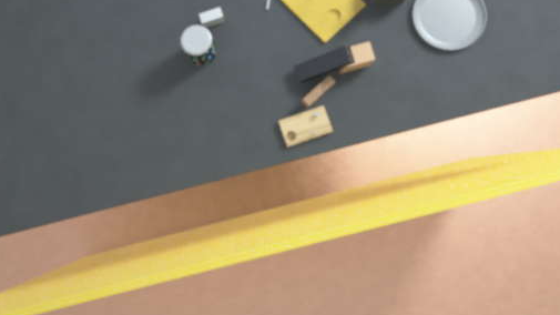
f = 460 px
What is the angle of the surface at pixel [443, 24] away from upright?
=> roughly 90°
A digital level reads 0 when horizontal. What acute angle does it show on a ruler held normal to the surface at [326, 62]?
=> roughly 59°
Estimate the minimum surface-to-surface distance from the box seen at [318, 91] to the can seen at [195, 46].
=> roughly 25.0 cm
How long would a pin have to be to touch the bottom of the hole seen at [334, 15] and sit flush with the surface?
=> roughly 0.7 cm
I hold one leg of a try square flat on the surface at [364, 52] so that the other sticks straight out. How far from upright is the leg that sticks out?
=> roughly 0°
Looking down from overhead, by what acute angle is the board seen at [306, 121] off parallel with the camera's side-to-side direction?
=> roughly 19°
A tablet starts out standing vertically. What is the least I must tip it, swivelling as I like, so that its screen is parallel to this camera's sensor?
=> roughly 87°
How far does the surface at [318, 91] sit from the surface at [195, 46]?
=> roughly 31.8 cm
